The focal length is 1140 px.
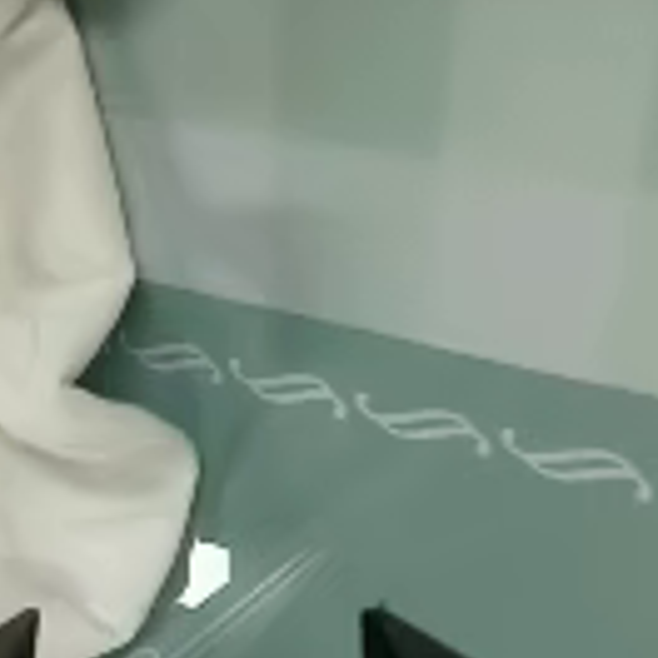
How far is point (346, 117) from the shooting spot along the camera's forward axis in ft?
0.810

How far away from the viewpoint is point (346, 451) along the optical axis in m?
0.273

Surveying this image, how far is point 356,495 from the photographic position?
0.275 m

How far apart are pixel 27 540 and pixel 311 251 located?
14.0cm

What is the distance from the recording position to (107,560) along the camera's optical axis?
322mm

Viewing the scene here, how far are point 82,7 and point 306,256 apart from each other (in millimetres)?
79

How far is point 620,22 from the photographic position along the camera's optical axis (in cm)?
21.7

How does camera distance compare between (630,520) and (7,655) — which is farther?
(630,520)

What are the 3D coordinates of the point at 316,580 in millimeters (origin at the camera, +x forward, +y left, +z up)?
(289, 3, -64)

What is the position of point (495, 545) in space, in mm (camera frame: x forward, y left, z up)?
(261, -37, -49)

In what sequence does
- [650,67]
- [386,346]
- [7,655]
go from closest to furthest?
[7,655] < [650,67] < [386,346]

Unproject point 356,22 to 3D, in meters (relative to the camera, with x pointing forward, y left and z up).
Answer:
(0.239, -0.005, 0.062)

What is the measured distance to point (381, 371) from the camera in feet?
0.859

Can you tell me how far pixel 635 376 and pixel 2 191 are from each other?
166mm

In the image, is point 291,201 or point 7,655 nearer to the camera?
point 7,655

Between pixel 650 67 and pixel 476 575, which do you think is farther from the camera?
pixel 476 575

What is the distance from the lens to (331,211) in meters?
0.255

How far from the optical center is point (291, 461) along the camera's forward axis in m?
0.281

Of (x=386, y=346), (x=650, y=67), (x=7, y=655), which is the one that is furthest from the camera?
(x=386, y=346)

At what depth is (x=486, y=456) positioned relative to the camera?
0.255 meters

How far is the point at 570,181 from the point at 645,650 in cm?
10.2

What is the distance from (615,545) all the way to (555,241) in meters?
0.066

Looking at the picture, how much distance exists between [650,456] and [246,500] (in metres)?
0.102
